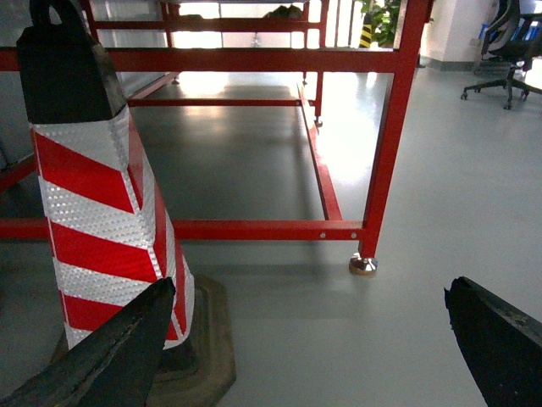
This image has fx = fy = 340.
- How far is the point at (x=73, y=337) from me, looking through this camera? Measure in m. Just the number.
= 0.562
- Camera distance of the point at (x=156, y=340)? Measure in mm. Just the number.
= 87
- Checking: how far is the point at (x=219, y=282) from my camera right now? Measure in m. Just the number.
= 0.895
